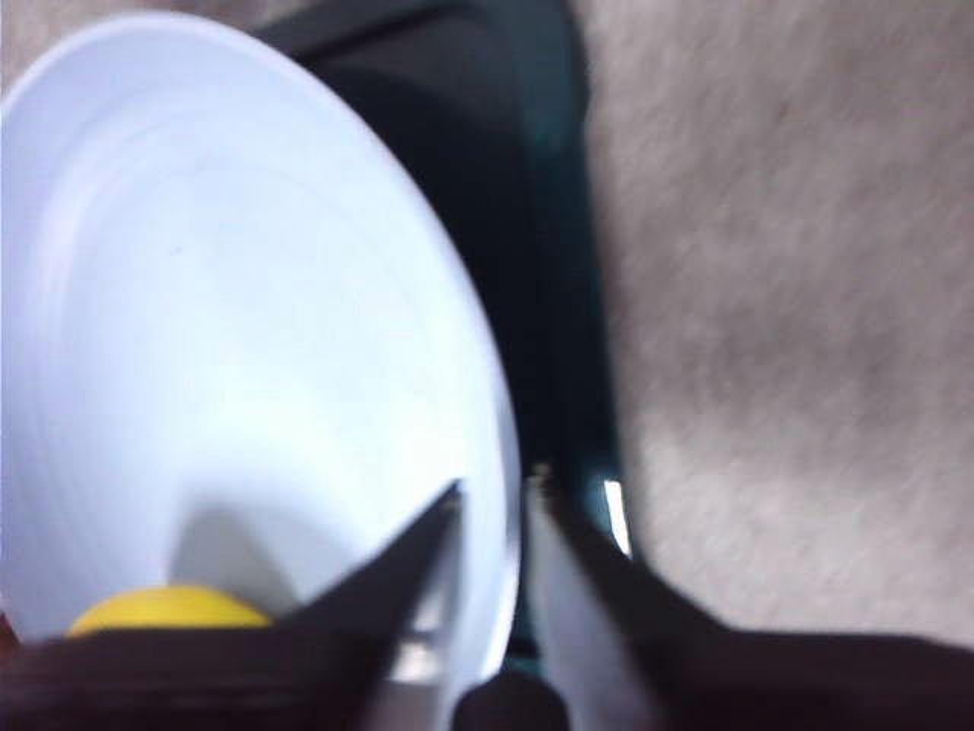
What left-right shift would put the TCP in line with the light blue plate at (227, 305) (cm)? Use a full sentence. The lateral offset of the light blue plate at (227, 305) from the gripper fingertips is 7.4 centimeters to the left.
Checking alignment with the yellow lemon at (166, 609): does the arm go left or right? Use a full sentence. The lateral correction needed for the yellow lemon at (166, 609) is to the left.
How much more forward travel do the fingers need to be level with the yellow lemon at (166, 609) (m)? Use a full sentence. Counting only the direction the gripper points, the yellow lemon at (166, 609) is ahead of the jaw tips by 0.049 meters.
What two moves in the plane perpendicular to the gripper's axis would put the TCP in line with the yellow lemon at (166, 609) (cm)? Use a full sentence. In the gripper's own frame, pointing the fingers straight at the yellow lemon at (166, 609) calls for a shift of 9.8 centimeters to the left and 6.9 centimeters down.
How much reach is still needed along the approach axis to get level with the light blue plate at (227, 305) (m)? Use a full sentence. The along-axis distance from the fingertips to the light blue plate at (227, 305) works out to 0.065 meters.
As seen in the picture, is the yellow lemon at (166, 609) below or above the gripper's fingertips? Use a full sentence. The yellow lemon at (166, 609) appears below the gripper's fingertips in the picture.
